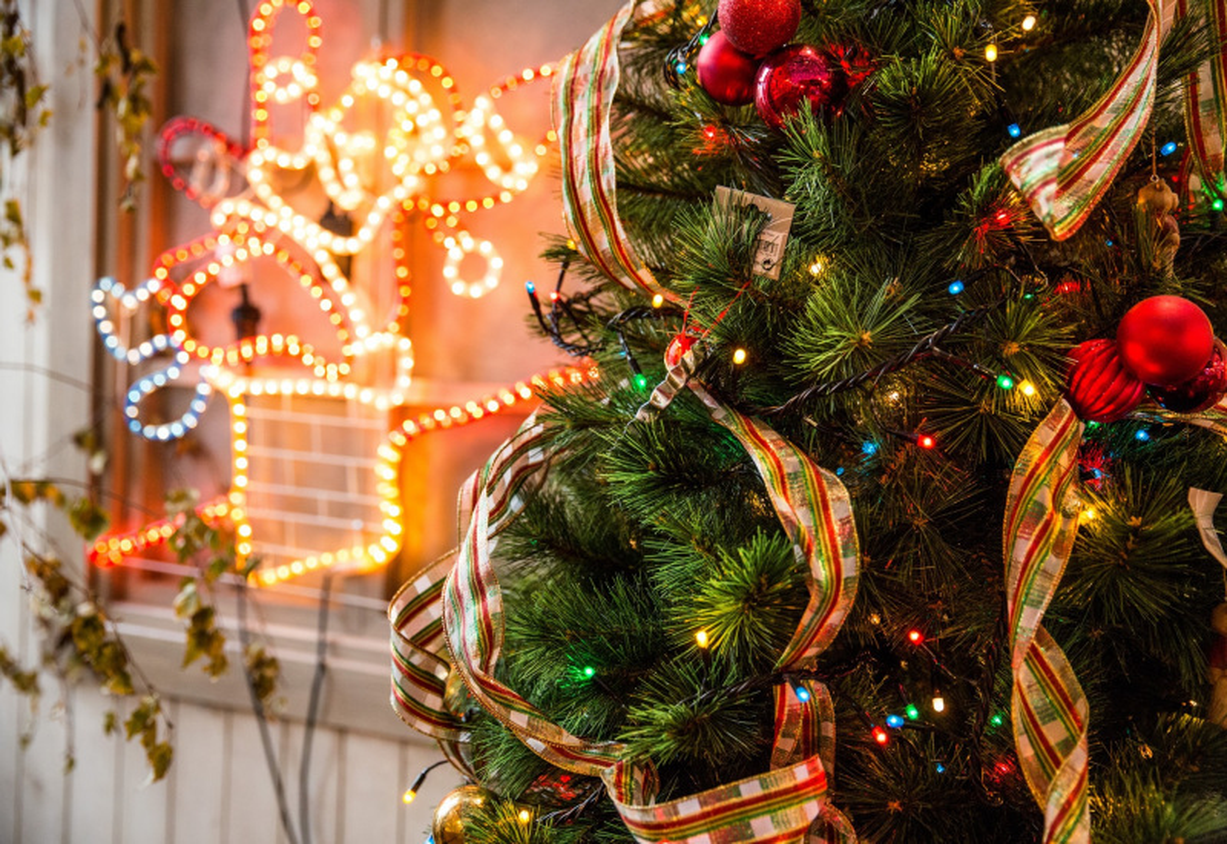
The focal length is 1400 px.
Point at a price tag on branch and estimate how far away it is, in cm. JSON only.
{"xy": [769, 232], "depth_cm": 95.4}
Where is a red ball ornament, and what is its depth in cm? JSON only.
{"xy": [1166, 339], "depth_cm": 83.7}
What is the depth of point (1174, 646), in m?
0.956
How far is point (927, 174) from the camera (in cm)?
97.2
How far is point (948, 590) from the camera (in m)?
0.949
